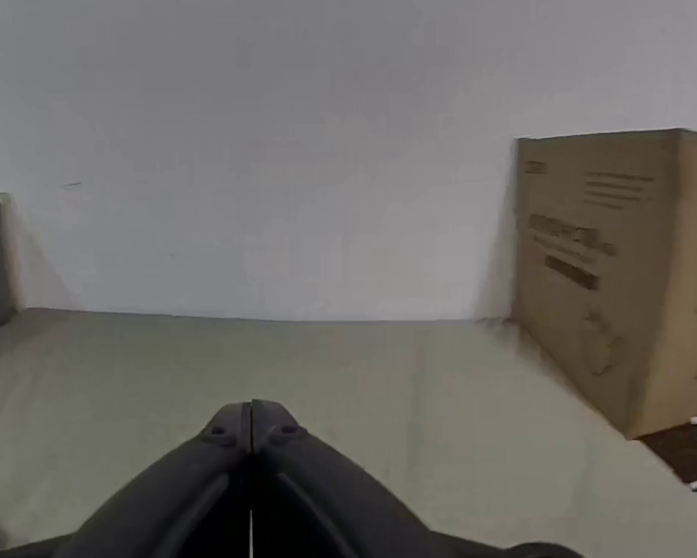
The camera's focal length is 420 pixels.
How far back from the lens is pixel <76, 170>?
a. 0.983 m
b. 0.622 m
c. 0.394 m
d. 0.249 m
a. 0.983 m
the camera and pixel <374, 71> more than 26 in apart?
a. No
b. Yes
b. Yes
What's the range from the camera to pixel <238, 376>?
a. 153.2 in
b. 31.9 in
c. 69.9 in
b. 31.9 in
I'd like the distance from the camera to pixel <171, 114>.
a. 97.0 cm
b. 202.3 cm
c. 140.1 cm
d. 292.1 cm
a. 97.0 cm
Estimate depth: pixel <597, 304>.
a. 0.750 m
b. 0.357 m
a. 0.750 m
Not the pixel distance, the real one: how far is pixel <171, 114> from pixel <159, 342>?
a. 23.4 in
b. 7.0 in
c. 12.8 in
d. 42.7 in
a. 23.4 in
